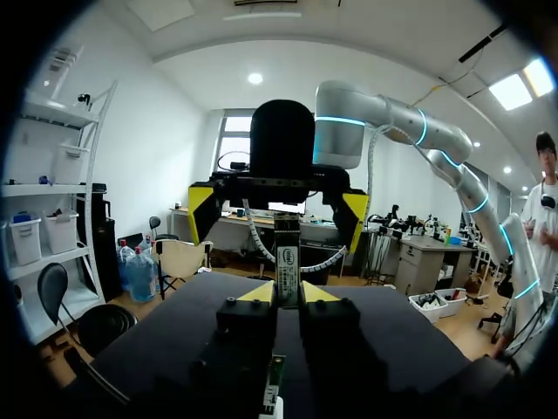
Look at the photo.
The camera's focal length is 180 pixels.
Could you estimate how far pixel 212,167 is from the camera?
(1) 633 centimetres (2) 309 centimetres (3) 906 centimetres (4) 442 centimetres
2
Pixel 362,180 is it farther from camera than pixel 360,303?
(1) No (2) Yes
2
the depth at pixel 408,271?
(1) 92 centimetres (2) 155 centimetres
2
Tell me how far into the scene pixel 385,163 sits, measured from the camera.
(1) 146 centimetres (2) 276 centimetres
2
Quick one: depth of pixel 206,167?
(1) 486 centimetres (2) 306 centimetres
2
